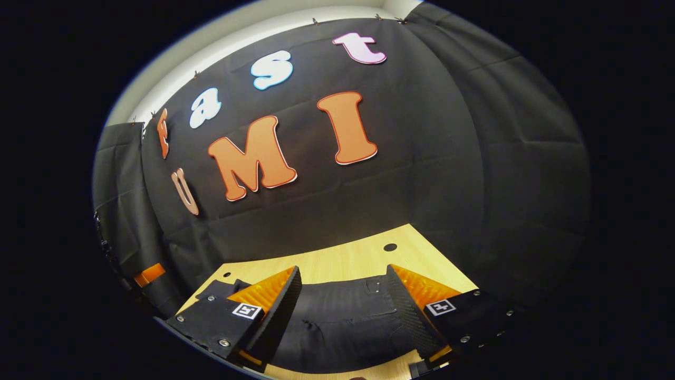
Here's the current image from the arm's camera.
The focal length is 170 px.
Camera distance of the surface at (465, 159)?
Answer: 0.583 m or so.
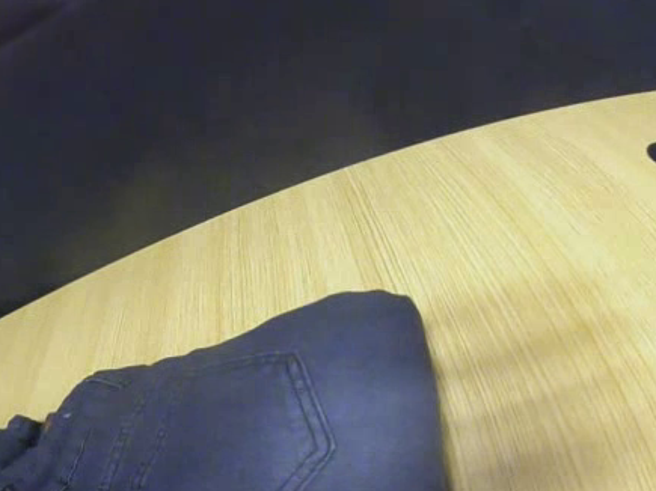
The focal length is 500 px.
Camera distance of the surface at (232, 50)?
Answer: 0.386 m or so.
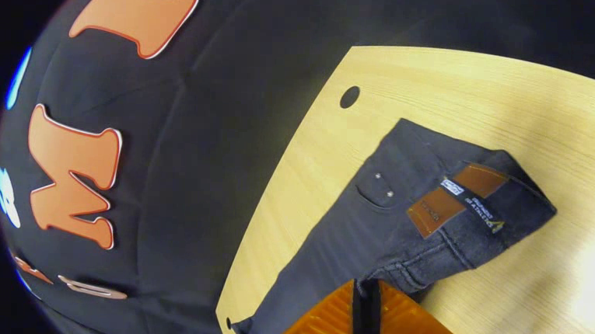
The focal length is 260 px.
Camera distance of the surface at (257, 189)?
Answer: 0.628 m or so.
